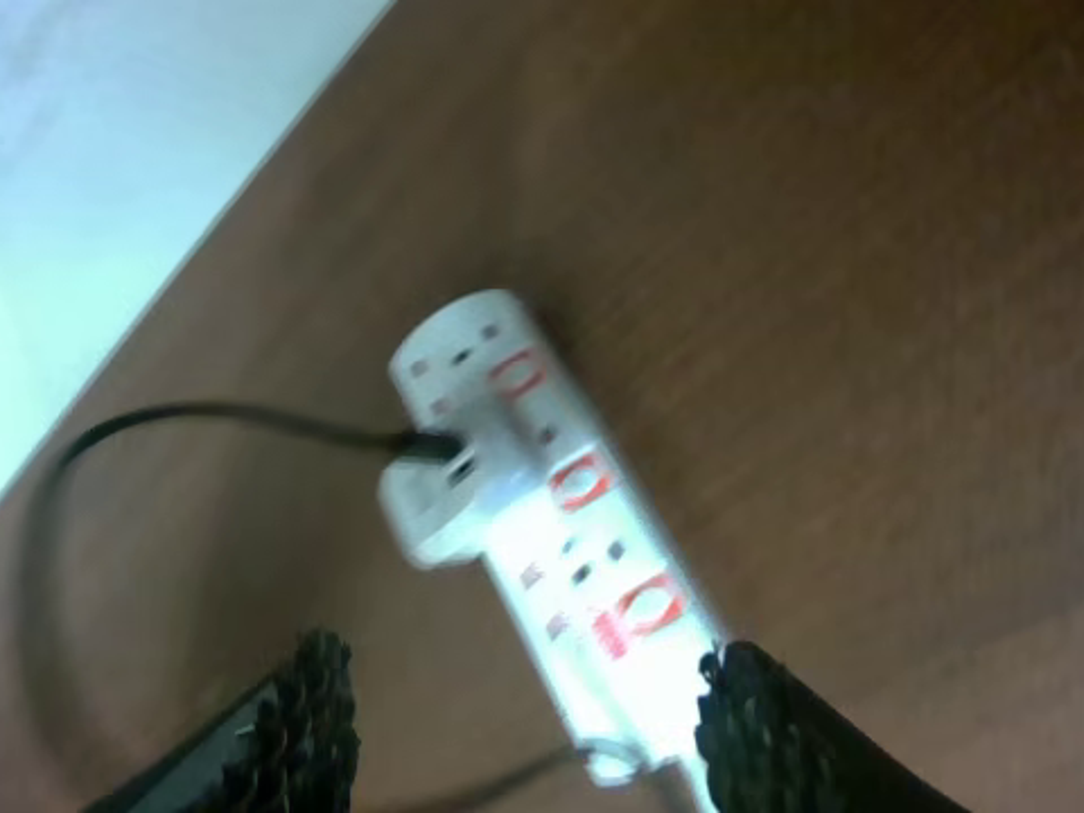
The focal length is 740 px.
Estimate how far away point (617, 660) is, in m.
0.273
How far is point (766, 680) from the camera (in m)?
0.079
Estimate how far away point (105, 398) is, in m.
0.524
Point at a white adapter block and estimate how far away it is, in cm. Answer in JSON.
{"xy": [534, 504], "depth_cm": 29.3}
